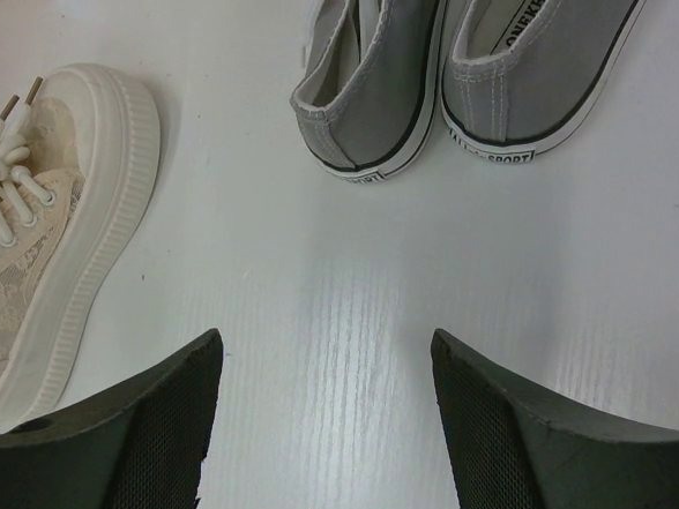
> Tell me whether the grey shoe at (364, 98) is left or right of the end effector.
right
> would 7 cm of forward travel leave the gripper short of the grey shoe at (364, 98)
yes
